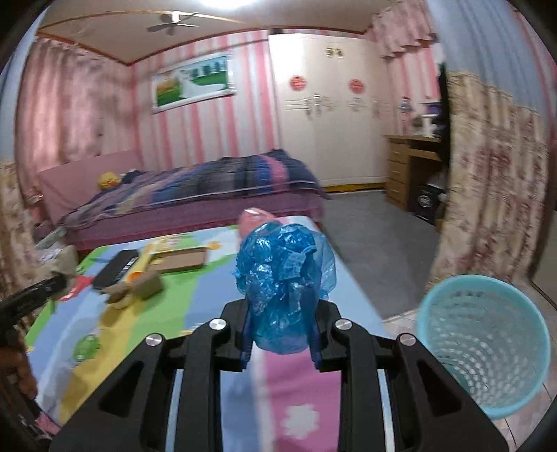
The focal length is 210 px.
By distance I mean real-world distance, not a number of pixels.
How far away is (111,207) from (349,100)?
2743mm

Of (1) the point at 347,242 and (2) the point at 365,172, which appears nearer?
(1) the point at 347,242

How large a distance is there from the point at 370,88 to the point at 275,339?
9.990 feet

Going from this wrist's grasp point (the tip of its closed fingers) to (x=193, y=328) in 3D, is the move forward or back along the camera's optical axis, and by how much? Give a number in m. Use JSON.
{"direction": "forward", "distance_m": 0.132}

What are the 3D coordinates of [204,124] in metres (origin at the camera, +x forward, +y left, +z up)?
(2.750, 1.100, 1.514)

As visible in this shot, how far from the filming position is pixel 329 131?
7.784 feet

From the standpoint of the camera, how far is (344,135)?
2.400 metres

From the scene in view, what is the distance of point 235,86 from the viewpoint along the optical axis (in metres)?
2.573

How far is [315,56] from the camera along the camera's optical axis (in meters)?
1.997

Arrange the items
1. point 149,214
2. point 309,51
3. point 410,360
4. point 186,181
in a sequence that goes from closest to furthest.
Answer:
point 410,360, point 149,214, point 186,181, point 309,51

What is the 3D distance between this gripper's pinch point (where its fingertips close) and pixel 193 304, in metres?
0.243

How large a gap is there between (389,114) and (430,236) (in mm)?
1870

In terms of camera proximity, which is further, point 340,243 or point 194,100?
point 194,100

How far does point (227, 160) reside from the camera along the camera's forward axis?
7.885 ft

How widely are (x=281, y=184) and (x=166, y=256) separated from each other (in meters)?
0.817

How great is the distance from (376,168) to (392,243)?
1604mm

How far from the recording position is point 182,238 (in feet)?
1.734

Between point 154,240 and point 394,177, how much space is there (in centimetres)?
217.2

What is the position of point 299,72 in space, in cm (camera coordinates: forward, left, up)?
(207.5, -23.5, 187.8)

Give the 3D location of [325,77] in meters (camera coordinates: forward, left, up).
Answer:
(2.114, -0.564, 1.845)

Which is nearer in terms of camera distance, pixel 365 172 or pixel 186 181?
pixel 186 181

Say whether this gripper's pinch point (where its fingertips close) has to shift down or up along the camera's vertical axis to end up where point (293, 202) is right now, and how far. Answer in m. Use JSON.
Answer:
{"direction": "up", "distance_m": 0.182}

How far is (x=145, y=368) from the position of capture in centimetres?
4.9

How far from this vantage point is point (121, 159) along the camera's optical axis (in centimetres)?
232.0

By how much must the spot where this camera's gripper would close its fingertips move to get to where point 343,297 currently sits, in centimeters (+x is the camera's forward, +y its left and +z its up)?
(16.7, -9.4, -6.6)

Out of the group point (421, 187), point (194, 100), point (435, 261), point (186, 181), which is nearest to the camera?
point (435, 261)

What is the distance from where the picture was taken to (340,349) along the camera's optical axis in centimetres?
7.0
